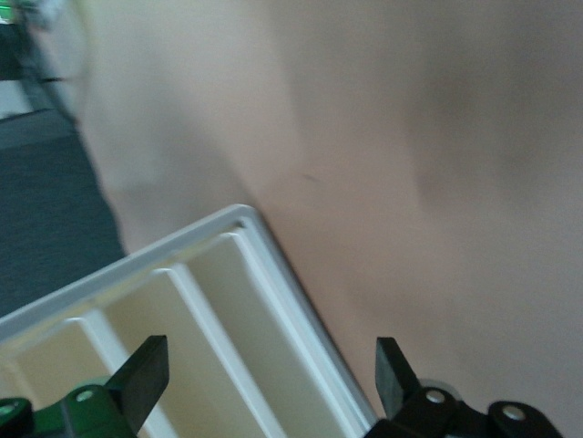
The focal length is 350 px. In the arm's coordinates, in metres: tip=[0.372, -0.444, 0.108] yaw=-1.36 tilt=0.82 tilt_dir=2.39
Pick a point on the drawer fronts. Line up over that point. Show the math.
Drawer fronts: pixel (210, 328)
Spot straight below the gripper: (392, 247)
Error right in the picture ≈ -0.102 m
Error up in the picture ≈ -0.074 m
Picture right, in the arm's axes = (cos(yaw), sin(yaw)) = (cos(-1.36), sin(-1.36)) = (0.209, -0.978)
Picture up, in the arm's axes = (-sin(yaw), cos(yaw)) = (0.978, 0.209)
Move = error right × picture right + error up × picture up = -0.102 × (0.209, -0.978) + (-0.074) × (0.978, 0.209) = (-0.094, 0.084) m
Target = tip + move = (0.372, -0.444) + (-0.094, 0.084) = (0.278, -0.360) m
Length of the move = √((-0.094)² + 0.084²) = 0.126 m
Lined up already (within 0.02 m)? 0.126 ≥ 0.02, so no
